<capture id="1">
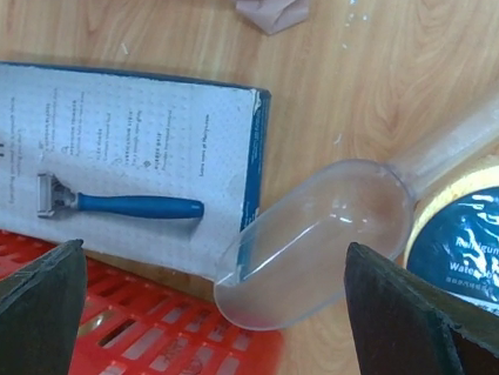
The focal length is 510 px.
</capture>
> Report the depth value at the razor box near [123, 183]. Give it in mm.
304
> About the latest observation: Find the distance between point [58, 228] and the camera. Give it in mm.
326
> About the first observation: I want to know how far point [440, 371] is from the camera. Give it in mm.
87
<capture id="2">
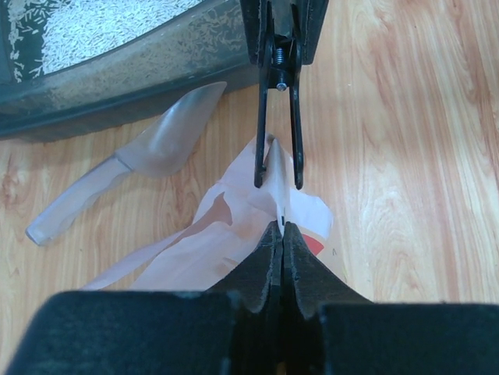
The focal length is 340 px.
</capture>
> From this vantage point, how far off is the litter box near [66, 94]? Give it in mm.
297
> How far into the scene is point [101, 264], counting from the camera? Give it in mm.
336
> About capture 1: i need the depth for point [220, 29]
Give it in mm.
309
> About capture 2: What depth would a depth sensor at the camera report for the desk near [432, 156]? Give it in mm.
309
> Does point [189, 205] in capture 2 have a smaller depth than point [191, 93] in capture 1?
No
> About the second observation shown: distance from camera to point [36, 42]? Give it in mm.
413
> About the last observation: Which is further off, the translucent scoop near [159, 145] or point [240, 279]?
translucent scoop near [159, 145]
